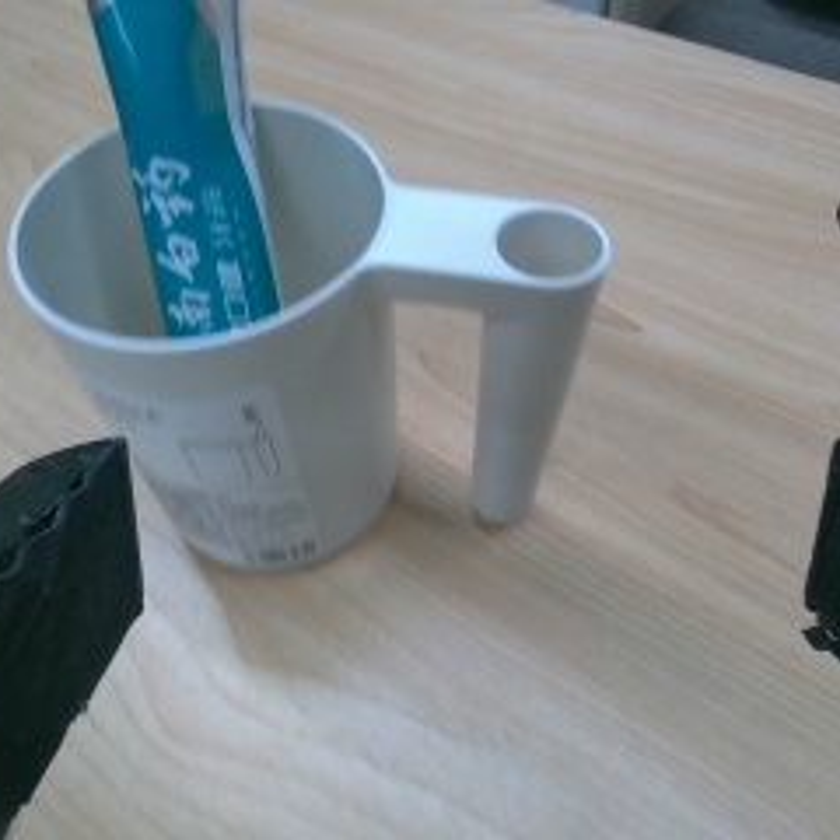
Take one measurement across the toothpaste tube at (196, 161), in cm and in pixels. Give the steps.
True span ≈ 2.4 cm
Opposite edges: (132, 170), (254, 153)
Span in the image = sqrt((254 - 132)^2 + (170 - 153)^2) = 123 px
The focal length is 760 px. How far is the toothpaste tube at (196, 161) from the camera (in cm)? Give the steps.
Depth = focal length * true span / span in the image = 760 * 2.4 / 123 = 14.8 cm
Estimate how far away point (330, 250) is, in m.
0.193
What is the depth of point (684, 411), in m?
0.235
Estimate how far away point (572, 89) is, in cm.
34.5
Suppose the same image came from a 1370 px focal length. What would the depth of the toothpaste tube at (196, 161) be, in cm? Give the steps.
Depth = focal length * true span / span in the image = 1370 * 2.4 / 123 = 26.7 cm
